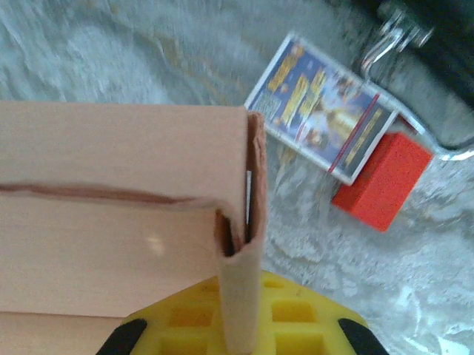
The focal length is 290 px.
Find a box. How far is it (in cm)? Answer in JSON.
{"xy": [104, 257], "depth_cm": 10.4}
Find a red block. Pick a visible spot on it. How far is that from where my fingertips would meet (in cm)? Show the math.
Where the fingertips would meet: pixel (241, 287), depth ≈ 9.3 cm
Red block: pixel (398, 160), depth ≈ 18.1 cm
Forward = object depth − fingertip depth = 18.1 − 9.3 = 8.8 cm
Right of the fingertips ≈ 10.0 cm
Down from the fingertips ≈ -4.6 cm
Distance = √(forward² + right² + down²) = √(8.8² + 10.0² + (-4.6)²) = 14.1 cm
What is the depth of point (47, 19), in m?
0.180
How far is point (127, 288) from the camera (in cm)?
11.4
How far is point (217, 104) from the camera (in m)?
0.198
